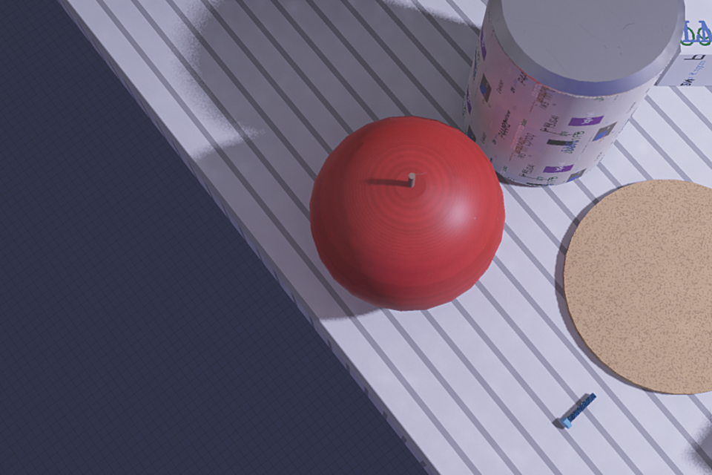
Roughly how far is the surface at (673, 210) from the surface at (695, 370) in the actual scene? 75mm
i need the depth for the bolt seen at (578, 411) 416mm
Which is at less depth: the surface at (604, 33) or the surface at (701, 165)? The surface at (604, 33)
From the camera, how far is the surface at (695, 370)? 420mm
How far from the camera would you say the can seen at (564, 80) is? 344mm
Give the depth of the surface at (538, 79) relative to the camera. 347mm
